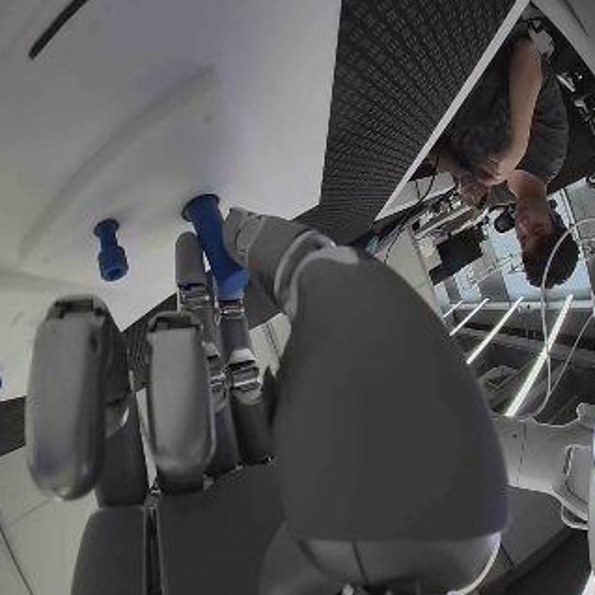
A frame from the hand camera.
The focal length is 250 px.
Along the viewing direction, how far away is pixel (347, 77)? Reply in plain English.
11 cm, roughly.
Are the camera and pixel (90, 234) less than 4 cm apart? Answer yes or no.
No
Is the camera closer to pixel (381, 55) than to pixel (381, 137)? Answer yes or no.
Yes
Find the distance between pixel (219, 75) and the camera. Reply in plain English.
I'd estimate 8 cm.
